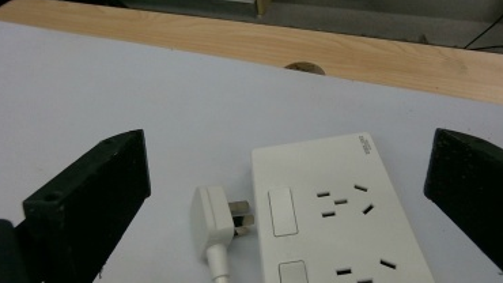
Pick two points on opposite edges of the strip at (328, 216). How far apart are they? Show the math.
Real size ≈ 8.5 cm
Opposite edges: (257, 225), (402, 207)
Size in the image = sqrt((402 - 257)^2 + (225 - 207)^2) = 146 px
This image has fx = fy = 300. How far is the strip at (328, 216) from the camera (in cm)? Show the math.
Distance = focal length * real size / size in the image = 300 * 8.5 / 146 = 17.5 cm
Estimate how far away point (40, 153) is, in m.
0.26
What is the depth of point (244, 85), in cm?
28.8
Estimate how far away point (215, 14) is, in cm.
156.3
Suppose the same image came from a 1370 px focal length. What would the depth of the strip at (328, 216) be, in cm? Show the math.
Distance = focal length * real size / size in the image = 1370 * 8.5 / 146 = 79.8 cm
